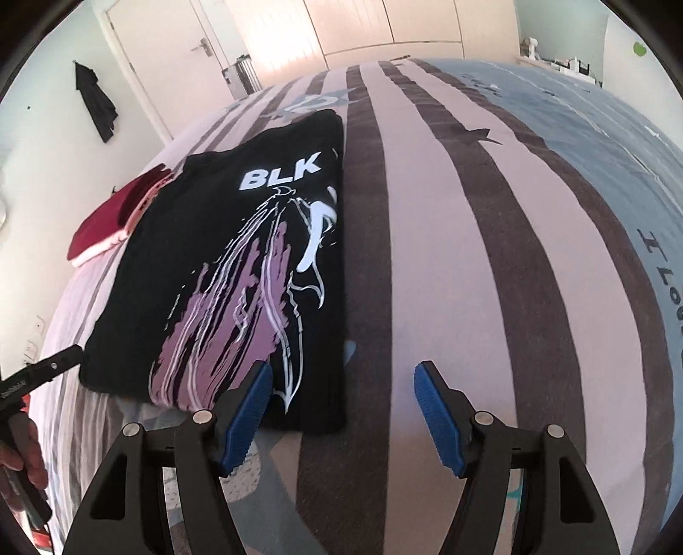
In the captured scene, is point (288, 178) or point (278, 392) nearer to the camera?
point (278, 392)

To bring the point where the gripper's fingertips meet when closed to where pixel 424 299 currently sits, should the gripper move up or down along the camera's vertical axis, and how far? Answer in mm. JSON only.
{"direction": "up", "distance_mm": 32}

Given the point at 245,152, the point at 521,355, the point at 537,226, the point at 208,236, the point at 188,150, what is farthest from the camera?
the point at 188,150

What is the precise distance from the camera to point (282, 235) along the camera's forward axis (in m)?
0.169

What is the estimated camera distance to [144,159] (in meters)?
1.542

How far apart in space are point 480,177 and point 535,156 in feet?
0.285

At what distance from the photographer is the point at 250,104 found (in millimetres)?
587

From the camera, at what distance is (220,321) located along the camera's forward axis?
147 millimetres

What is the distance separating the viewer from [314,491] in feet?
0.304

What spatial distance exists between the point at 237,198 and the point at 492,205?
0.692ft

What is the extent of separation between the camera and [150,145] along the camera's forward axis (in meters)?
1.566

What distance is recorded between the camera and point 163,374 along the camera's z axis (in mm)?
139

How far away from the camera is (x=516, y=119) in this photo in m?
0.231

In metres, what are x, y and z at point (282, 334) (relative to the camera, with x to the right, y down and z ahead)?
(-0.031, 0.022, 0.130)

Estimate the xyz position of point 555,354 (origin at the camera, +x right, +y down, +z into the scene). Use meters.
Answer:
(0.104, 0.031, 0.095)

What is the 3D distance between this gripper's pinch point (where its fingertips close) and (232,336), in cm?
6.5

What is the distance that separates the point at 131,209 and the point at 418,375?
472mm

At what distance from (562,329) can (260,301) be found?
0.167 m

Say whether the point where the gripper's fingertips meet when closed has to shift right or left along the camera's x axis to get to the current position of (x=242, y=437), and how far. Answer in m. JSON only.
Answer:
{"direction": "left", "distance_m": 0.035}

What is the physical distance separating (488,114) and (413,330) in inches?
12.38

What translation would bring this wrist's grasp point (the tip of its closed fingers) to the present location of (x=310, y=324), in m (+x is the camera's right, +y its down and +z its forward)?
(-0.018, -0.020, 0.002)

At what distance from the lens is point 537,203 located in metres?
0.147

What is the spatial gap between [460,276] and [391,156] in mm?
147

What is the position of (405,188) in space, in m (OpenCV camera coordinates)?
(0.048, -0.079, 0.187)

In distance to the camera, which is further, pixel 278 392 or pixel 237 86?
pixel 237 86

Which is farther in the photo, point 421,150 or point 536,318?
point 421,150

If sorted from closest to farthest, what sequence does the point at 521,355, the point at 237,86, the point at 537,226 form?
the point at 521,355
the point at 537,226
the point at 237,86
